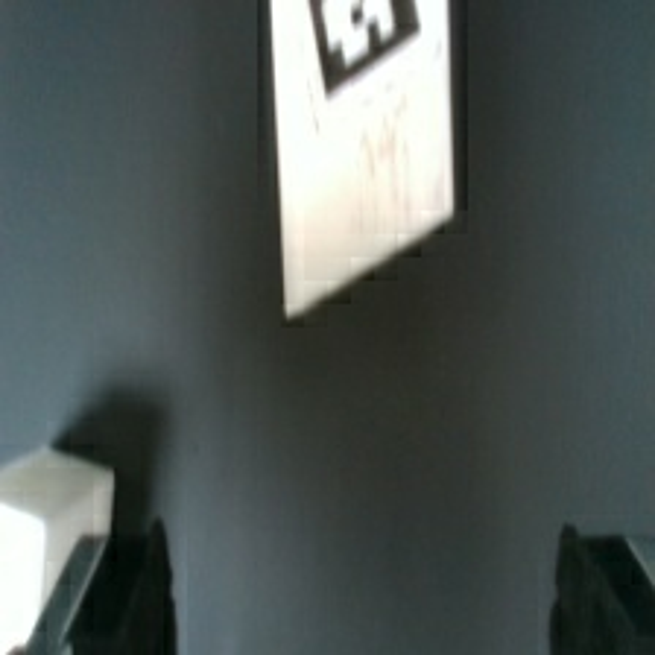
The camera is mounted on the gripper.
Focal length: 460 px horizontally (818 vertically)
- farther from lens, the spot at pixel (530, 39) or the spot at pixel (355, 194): spot at pixel (530, 39)
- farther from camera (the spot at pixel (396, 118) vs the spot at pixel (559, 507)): spot at pixel (559, 507)
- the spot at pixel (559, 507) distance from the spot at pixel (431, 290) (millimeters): 48
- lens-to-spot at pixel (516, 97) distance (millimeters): 126
